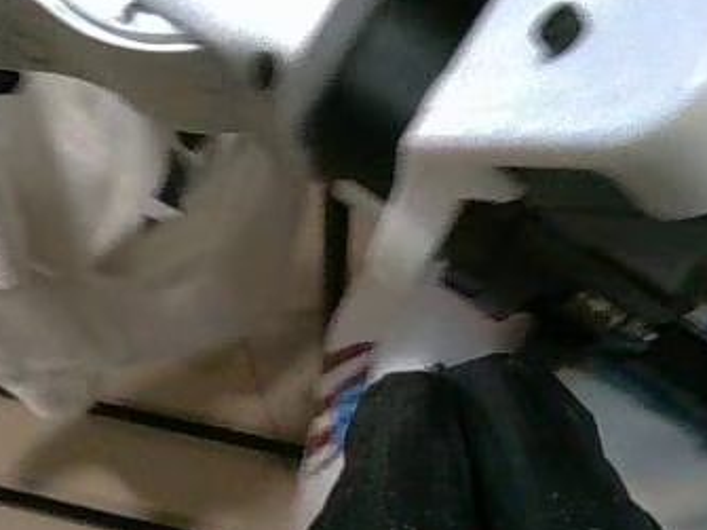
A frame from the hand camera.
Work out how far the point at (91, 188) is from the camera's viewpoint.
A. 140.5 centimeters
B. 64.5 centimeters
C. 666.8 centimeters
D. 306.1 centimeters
B. 64.5 centimeters
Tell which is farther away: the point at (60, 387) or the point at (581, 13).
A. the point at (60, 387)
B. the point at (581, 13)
A. the point at (60, 387)
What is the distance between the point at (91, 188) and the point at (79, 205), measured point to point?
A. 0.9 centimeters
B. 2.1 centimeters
B. 2.1 centimeters
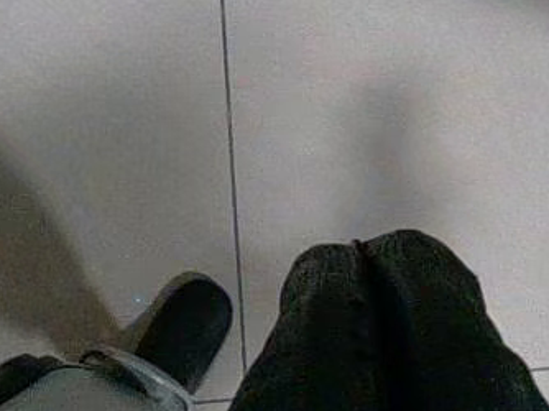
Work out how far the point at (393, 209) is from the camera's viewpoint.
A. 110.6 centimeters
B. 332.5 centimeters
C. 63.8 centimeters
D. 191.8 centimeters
C. 63.8 centimeters
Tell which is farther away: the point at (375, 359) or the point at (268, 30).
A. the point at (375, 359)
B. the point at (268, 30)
B. the point at (268, 30)
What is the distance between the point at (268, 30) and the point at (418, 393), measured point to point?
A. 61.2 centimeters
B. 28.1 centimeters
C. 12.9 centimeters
A. 61.2 centimeters
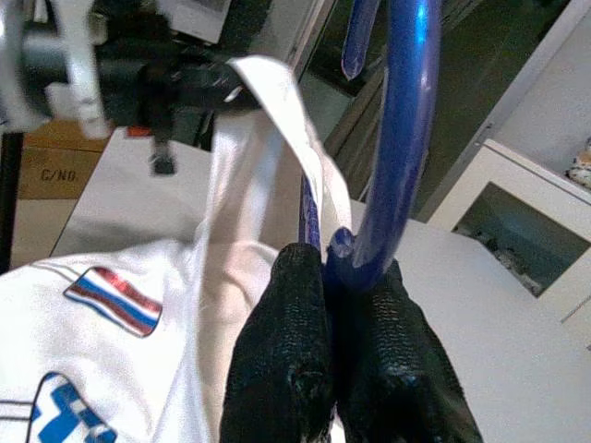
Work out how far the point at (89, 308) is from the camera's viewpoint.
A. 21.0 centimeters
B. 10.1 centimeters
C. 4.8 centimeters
A. 21.0 centimeters
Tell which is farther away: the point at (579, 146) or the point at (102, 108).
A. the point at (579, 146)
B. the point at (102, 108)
A. the point at (579, 146)
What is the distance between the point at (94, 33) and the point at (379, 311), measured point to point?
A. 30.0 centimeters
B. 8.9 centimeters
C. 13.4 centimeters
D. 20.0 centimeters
D. 20.0 centimeters
